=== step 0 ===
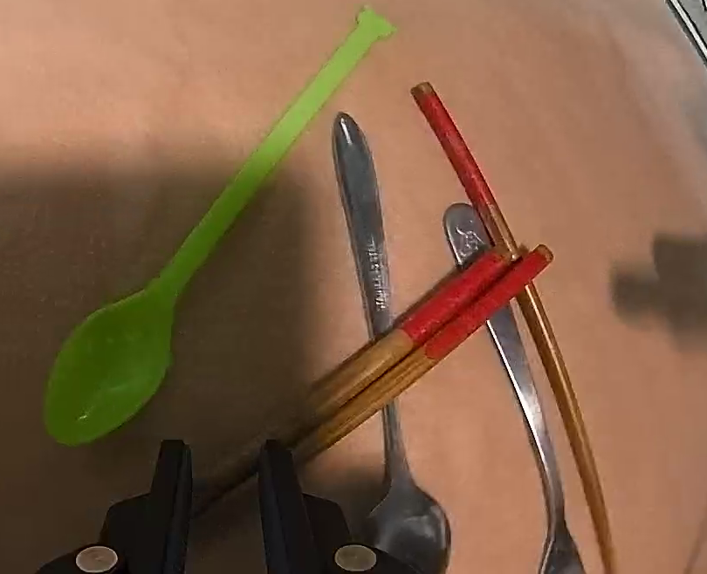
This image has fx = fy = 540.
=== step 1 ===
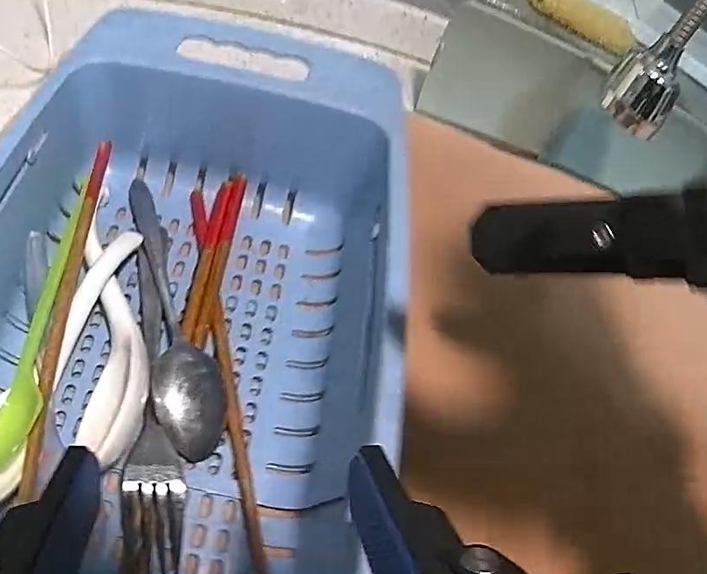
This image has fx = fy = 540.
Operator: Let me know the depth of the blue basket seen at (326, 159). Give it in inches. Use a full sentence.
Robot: In camera coordinates, the blue basket seen at (326, 159) has a depth of 11.3 inches.
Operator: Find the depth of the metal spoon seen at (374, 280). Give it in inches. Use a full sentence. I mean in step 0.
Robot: The estimated depth of the metal spoon seen at (374, 280) from the camera is 6.3 inches.
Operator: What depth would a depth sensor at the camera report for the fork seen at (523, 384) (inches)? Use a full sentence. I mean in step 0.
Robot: Looking through the camera, the fork seen at (523, 384) is about 6.9 inches away.
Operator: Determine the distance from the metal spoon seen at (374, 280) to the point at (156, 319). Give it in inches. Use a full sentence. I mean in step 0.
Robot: The vector from the metal spoon seen at (374, 280) to the point at (156, 319) has a length of 2.5 inches.
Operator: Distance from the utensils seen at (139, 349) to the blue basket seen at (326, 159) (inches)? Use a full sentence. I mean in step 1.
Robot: A string stretched from the blue basket seen at (326, 159) to the utensils seen at (139, 349) would measure 5.6 inches.
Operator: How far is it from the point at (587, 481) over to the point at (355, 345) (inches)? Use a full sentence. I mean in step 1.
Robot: The 3D distance between the point at (587, 481) and the point at (355, 345) comes to 6.0 inches.
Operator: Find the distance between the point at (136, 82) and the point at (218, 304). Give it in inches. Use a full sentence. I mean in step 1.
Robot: The distance from the point at (136, 82) to the point at (218, 304) is 4.9 inches.
